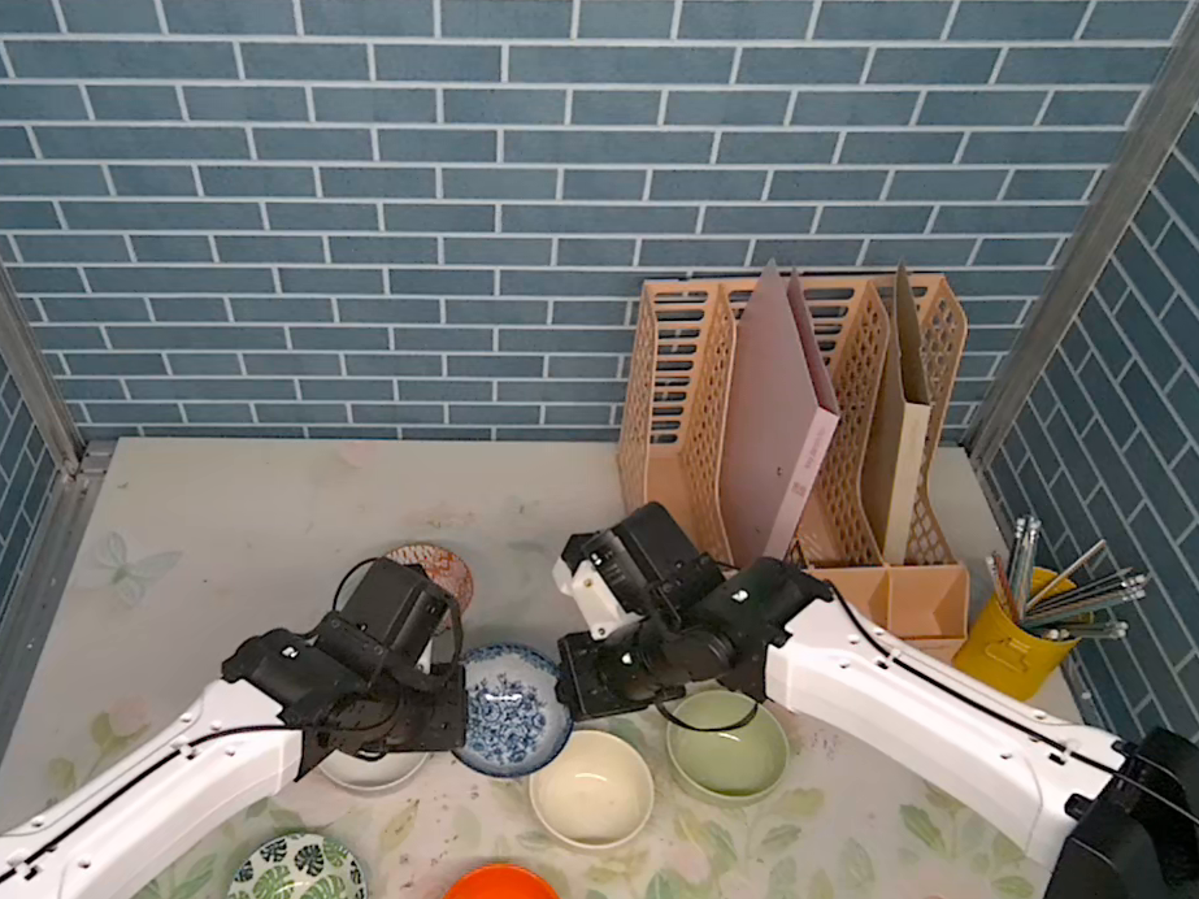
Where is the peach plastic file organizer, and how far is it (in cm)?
(677, 403), 114.6 cm
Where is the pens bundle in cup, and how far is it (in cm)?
(1081, 596), 95.0 cm
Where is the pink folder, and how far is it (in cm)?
(778, 396), 100.0 cm
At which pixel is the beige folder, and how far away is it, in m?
(898, 447), 0.896 m
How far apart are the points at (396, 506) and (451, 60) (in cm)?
50.6
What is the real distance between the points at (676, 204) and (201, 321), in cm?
55.2
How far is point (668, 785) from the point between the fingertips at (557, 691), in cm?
19.1
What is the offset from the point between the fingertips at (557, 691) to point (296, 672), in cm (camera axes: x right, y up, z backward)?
-17.7, 5.4, 25.3
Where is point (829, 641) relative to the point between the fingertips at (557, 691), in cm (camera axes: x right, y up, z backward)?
14.0, 7.6, 27.3
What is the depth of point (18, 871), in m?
0.443
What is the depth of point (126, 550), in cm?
113.2
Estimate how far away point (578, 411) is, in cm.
122.9
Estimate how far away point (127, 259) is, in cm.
105.7
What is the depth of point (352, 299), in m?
1.094
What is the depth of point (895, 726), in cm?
52.5
